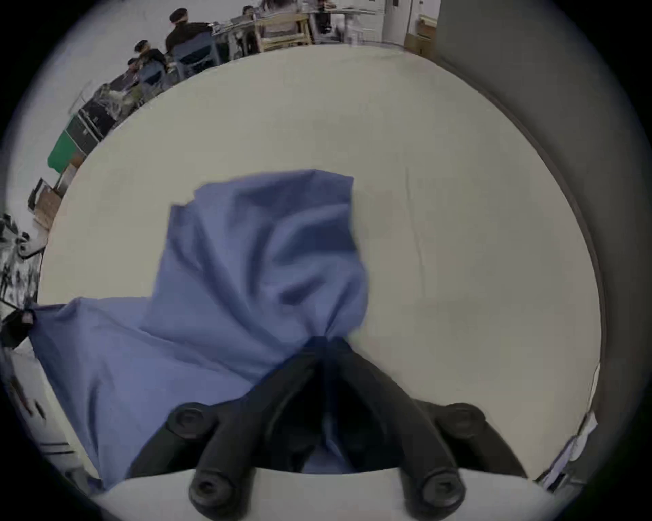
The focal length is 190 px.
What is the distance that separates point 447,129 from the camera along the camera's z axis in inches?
7.32

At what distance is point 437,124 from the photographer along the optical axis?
0.618 ft

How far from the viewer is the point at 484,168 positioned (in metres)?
0.164
